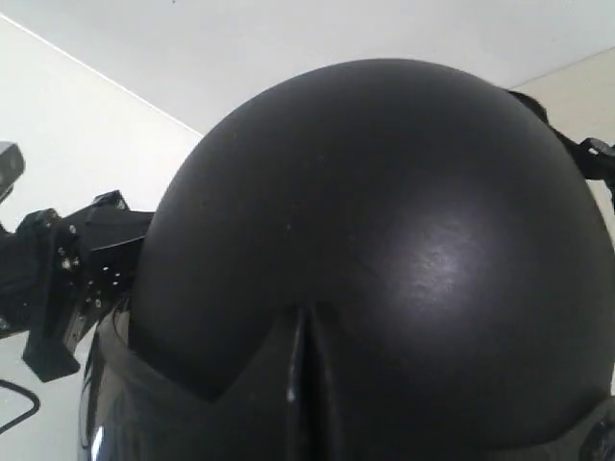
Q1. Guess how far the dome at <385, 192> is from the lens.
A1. Roughly 0.112 m from the viewpoint.

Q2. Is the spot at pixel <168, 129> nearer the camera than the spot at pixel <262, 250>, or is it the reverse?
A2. The spot at pixel <262, 250> sits closer.

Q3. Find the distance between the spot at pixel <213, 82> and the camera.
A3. It's 0.839 m away.

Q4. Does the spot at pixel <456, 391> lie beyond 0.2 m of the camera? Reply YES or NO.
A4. NO

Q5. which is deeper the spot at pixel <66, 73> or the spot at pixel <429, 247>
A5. My answer is the spot at pixel <66, 73>.

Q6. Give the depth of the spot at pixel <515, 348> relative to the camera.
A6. Looks like 0.108 m.

